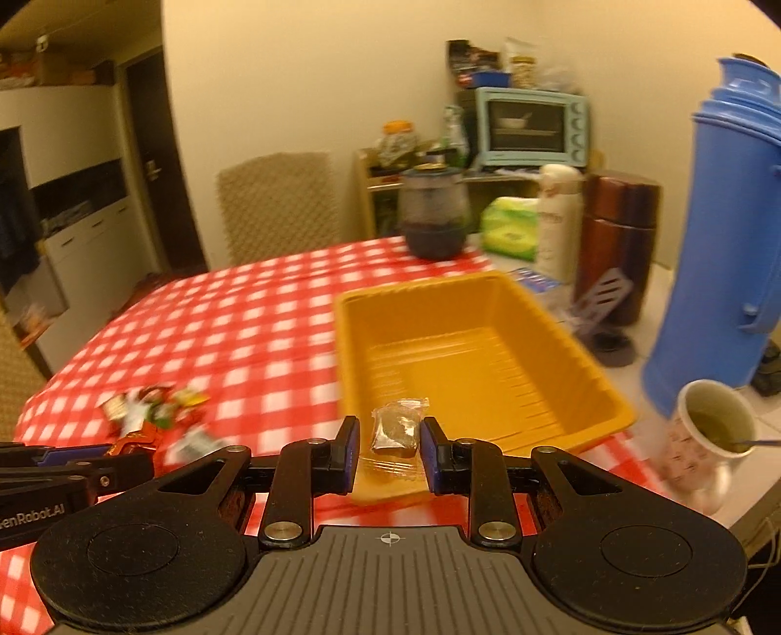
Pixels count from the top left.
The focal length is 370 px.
(1) what is distance between the white bottle located at x=559, y=220 and the brown container located at x=618, y=234
Solution: 11.8 cm
(2) Which has the lower depth value, the orange basket located at x=463, y=351 or the dark jar located at x=432, y=214?
Solution: the orange basket
(3) For the white bottle located at x=559, y=220 and the brown container located at x=618, y=234, which is farther from the camera?
Solution: the white bottle
(4) Width across the dark jar located at x=432, y=214, please.
Solution: 12.6 cm
